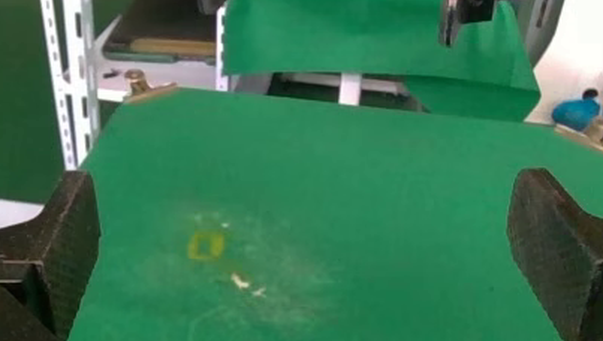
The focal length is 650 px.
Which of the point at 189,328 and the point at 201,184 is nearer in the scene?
the point at 189,328

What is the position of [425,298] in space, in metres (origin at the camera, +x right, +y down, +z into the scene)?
(0.107, 0.112, 0.583)

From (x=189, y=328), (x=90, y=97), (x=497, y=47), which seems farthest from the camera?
(x=497, y=47)

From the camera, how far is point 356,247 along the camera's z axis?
0.627 m

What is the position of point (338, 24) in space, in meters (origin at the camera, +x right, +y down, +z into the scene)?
(0.079, -0.316, 1.409)

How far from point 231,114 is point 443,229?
29.0cm

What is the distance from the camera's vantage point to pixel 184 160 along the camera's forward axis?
0.705 meters

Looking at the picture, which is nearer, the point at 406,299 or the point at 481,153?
the point at 406,299

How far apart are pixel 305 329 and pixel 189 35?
4.987 feet

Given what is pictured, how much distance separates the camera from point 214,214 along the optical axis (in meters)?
0.639

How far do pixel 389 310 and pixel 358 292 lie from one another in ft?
0.102

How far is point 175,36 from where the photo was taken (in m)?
1.917

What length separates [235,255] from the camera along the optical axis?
0.597 meters

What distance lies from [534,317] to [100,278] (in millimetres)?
376

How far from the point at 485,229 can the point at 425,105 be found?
2.953ft

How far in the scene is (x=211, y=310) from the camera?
543 mm

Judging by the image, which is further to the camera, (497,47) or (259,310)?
(497,47)

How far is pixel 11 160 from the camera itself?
1.982 meters

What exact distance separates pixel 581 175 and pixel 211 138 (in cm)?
42.5

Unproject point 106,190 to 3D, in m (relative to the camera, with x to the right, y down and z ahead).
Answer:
(-0.197, 0.020, 0.646)

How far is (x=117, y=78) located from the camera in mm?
1893

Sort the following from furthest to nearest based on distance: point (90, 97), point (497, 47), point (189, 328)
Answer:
point (497, 47)
point (90, 97)
point (189, 328)

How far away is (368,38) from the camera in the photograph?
142.4 cm
